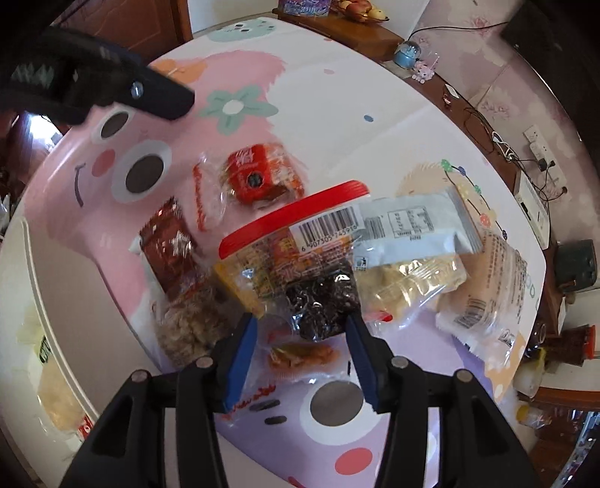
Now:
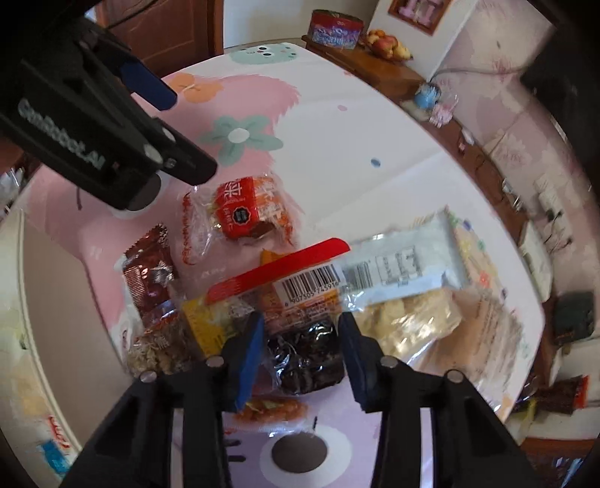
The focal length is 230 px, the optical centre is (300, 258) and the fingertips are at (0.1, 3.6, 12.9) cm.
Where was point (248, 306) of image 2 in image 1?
[264, 253]
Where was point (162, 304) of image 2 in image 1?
[186, 274]
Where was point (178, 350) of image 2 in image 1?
[210, 314]
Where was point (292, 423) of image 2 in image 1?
[328, 369]
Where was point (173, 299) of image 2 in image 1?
[199, 265]
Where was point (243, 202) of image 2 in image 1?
[256, 168]
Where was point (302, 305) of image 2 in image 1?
[320, 249]
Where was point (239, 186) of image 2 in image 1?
[251, 153]
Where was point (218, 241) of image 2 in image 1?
[232, 207]
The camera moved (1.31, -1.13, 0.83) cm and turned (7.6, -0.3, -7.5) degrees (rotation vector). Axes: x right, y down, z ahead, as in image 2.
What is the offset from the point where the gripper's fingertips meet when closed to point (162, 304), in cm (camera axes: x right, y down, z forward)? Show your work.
Same point in image 1: (186, 274)
Lens distortion: too large to triangulate
Estimated depth ≈ 12.2 cm
Right of the camera ≈ -8.6 cm
Down from the camera ≈ 2.8 cm
From the fingertips = (right, down, depth) - fingertips = (-8.6, 2.8, 12.2) - (0.1, 3.6, 12.9) = (-8.7, -0.8, -0.7) cm
Between the fingers? no
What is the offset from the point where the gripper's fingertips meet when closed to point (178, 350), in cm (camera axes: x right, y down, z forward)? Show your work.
Same point in image 1: (210, 314)
Lens distortion: too large to triangulate
Estimated depth ≈ 11.2 cm
Right of the camera ≈ -7.1 cm
Down from the camera ≈ 5.3 cm
From the fingertips = (right, down, depth) - fingertips = (-7.1, 5.3, 11.2) - (0.1, 3.6, 12.9) = (-7.2, 1.7, -1.7) cm
Between the fingers? no
